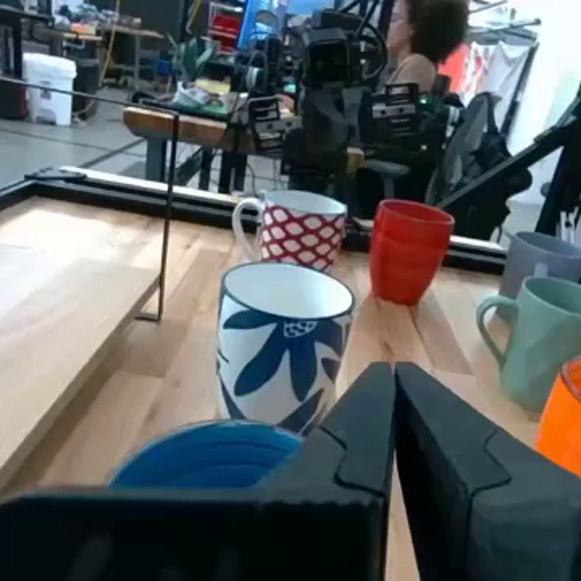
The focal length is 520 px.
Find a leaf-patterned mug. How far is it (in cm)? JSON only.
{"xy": [294, 378], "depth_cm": 31.1}
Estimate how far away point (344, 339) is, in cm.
32.2
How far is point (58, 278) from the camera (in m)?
0.408
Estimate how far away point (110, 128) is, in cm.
483.7
